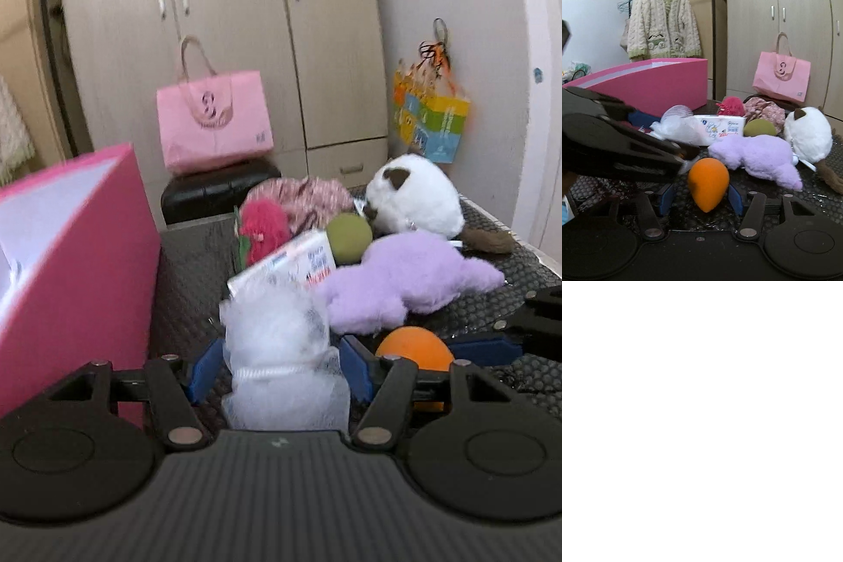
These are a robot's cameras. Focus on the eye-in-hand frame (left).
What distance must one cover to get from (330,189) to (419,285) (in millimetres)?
140

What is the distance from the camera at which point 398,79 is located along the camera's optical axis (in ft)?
2.552

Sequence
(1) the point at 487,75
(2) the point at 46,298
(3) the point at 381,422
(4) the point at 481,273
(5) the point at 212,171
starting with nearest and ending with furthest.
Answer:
(3) the point at 381,422
(2) the point at 46,298
(4) the point at 481,273
(1) the point at 487,75
(5) the point at 212,171

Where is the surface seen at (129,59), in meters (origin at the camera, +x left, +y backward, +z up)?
(0.458, -0.720, 0.663)

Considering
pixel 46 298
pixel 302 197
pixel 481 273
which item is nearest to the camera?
pixel 46 298

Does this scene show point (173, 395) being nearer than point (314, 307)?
Yes

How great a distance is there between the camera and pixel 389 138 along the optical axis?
1.113 meters

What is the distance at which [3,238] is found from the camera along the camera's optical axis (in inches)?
10.46

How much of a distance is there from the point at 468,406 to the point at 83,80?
1.119 m

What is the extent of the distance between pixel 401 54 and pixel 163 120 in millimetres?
816

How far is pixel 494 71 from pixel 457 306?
698 mm

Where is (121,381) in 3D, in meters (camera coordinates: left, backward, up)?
(0.049, -0.088, -0.032)

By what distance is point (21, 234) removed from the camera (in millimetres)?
272

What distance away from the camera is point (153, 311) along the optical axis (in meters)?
0.239

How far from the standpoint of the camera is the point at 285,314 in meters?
0.134

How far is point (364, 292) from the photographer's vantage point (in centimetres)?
18.6

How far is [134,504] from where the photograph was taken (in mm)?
39

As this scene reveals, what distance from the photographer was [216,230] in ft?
1.084

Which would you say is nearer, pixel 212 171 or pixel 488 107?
pixel 488 107

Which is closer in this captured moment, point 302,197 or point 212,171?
point 302,197

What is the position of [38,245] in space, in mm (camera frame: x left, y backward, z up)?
(270, -285, 37)

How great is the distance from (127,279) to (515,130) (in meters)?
0.785

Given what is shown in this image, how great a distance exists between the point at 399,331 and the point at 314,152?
1037 mm
